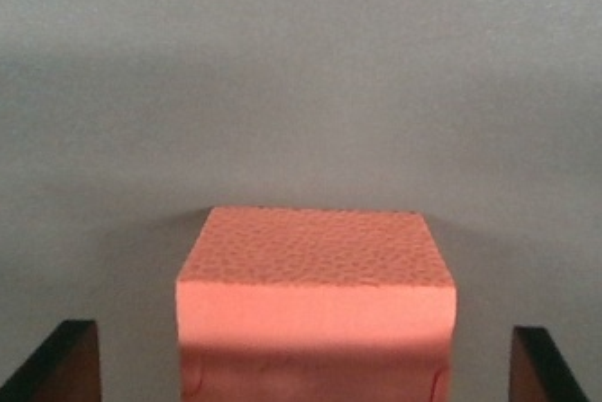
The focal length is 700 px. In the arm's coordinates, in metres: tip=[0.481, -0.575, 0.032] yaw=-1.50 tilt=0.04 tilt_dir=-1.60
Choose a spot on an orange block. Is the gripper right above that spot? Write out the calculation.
Orange block: at (318, 314)
Spot straight below the gripper: (306, 365)
Gap right in the picture ≈ 0.003 m
Gap up in the picture ≈ 0.021 m
Picture right, in the arm's axes = (cos(yaw), sin(yaw)) = (cos(-1.50), sin(-1.50)) = (0.071, -0.997)
Picture up, in the arm's axes = (-sin(yaw), cos(yaw)) = (0.997, 0.071)
Move = gap right * picture right + gap up * picture up = 0.003 * (0.071, -0.997) + 0.021 * (0.997, 0.071) = (0.021, -0.002) m
Goal = tip + move = (0.481, -0.575) + (0.021, -0.002) = (0.502, -0.577) m
Length of the move = sqrt(0.021^2 + (-0.002)^2) = 0.021 m
Lined up (within 0.02 m)? 0.021 >= 0.02, so no
